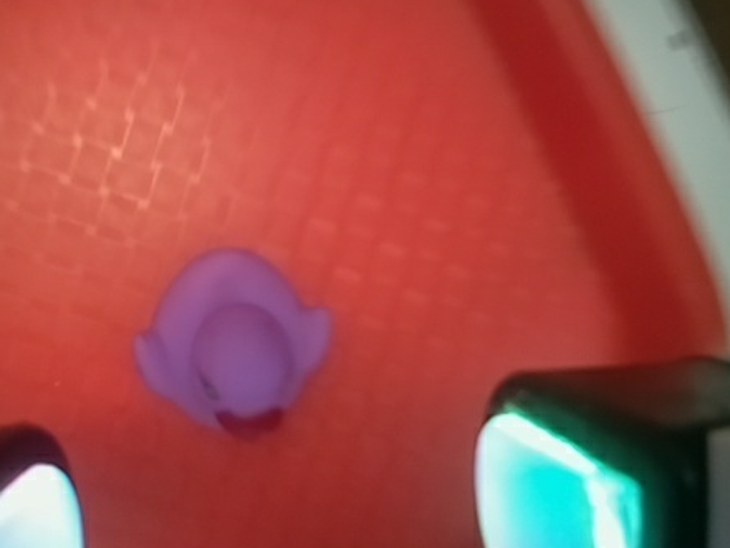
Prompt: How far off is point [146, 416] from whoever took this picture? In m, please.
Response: 0.121 m

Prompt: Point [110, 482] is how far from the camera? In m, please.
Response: 0.118 m

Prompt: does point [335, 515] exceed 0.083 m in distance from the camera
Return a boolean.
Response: true

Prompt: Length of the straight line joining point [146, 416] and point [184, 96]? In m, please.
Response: 0.076 m

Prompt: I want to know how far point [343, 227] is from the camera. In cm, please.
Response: 13.5 cm

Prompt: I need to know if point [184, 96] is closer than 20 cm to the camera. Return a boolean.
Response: true

